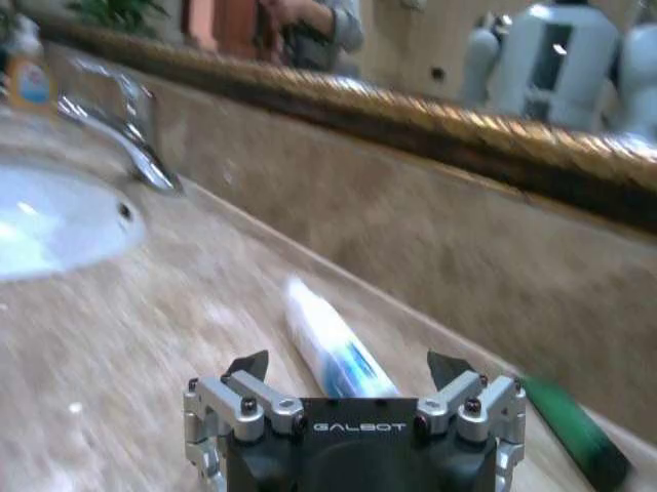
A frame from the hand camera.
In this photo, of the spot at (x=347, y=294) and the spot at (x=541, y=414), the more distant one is the spot at (x=347, y=294).
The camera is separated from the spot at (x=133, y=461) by 0.185m.
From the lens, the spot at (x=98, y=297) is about 0.294m away.
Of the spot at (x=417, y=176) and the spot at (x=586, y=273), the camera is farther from the spot at (x=417, y=176).
